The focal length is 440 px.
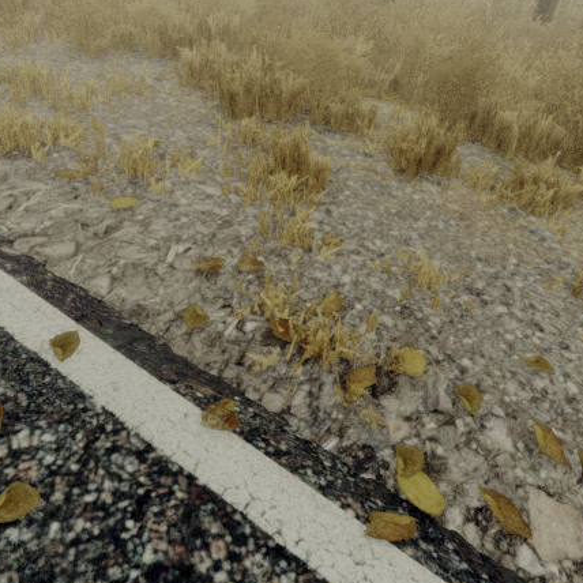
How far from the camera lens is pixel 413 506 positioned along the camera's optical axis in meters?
1.28

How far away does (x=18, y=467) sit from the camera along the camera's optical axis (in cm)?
108

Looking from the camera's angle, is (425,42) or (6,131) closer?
(6,131)

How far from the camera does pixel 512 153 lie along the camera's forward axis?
3.37 meters

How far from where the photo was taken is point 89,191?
230cm

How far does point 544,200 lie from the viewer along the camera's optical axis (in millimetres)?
2711

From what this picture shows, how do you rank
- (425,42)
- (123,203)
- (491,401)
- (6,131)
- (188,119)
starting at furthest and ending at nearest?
(425,42) → (188,119) → (6,131) → (123,203) → (491,401)

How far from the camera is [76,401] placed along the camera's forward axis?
124cm

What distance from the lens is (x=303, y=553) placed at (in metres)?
1.04

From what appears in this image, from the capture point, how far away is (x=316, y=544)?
1.06 meters

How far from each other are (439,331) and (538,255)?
0.97 metres

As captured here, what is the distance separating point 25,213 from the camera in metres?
2.06

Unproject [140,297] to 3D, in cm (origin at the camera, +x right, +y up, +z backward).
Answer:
(-60, -2, -173)

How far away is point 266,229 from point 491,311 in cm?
113

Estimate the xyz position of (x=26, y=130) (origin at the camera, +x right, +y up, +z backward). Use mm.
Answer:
(-1511, 922, -2435)

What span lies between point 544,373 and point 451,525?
823 millimetres

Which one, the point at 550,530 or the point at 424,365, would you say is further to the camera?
the point at 424,365

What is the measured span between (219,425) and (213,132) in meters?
2.37

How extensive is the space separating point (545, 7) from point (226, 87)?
21.7 ft

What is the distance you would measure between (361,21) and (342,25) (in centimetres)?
25

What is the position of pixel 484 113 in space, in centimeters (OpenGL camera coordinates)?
(158, 146, -354)

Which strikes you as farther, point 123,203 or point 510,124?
point 510,124

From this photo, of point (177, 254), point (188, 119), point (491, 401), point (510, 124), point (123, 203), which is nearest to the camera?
point (491, 401)
